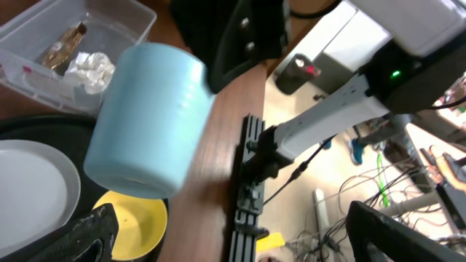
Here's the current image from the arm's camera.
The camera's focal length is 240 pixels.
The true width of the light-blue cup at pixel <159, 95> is 6.1 cm.
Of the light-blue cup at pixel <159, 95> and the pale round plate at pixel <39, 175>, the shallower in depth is the light-blue cup.
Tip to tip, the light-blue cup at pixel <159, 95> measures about 9.9 cm.
